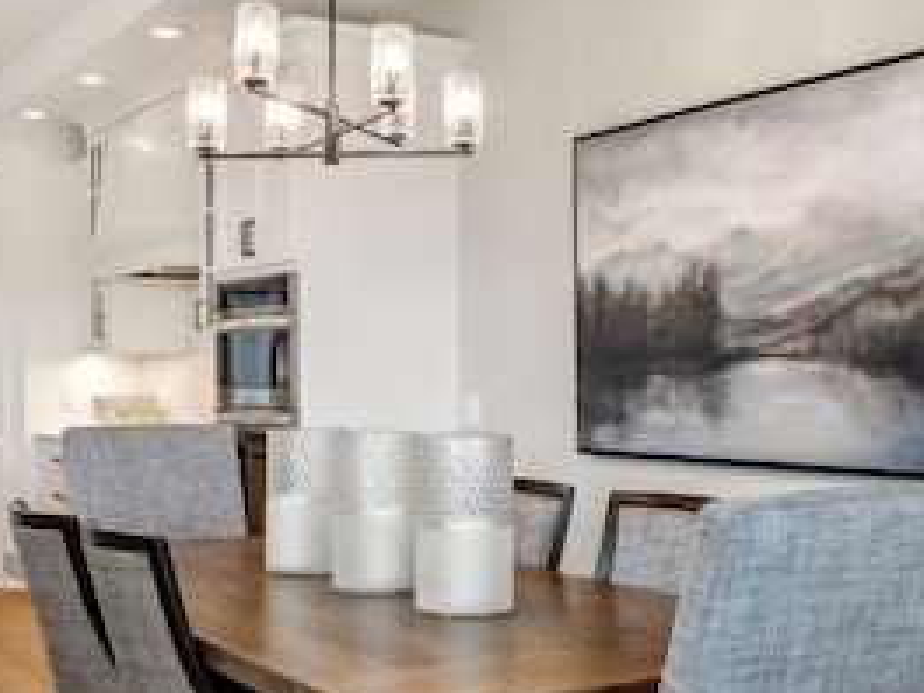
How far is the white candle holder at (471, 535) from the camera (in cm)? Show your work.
Edges: (465, 431), (465, 618)
Real span ≈ 33.5 cm
Span in pixels = 618 - 431 = 187 px
Focal length ≈ 1380 px
Distance = focal length · real span / span in pixels = 1380 · 33.5 / 187 = 247.2 cm
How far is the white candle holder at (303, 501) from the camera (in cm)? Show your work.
Edges: (300, 426), (297, 576)
Real span ≈ 32.4 cm
Span in pixels = √((300 - 297)² + (576 - 426)²) = 150 px
Distance = focal length · real span / span in pixels = 1380 · 32.4 / 150 = 298.1 cm
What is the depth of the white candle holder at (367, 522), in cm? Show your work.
Edges: (372, 428), (371, 595)
Real span ≈ 32.6 cm
Span in pixels = √((372 - 371)² + (595 - 428)²) = 167 px
Distance = focal length · real span / span in pixels = 1380 · 32.6 / 167 = 269.4 cm
